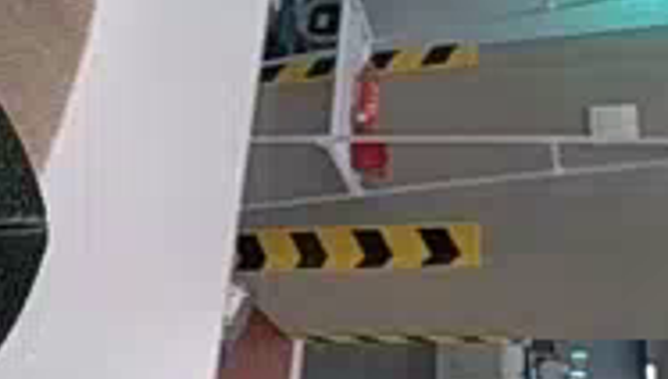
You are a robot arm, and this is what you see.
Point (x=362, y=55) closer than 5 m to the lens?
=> yes
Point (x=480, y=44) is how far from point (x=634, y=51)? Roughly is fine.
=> The straight-line distance between point (x=634, y=51) and point (x=480, y=44) is 0.4 m.
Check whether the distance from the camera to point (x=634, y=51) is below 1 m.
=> no
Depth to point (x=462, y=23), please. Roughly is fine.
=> The scene depth at point (x=462, y=23) is 2.5 m.
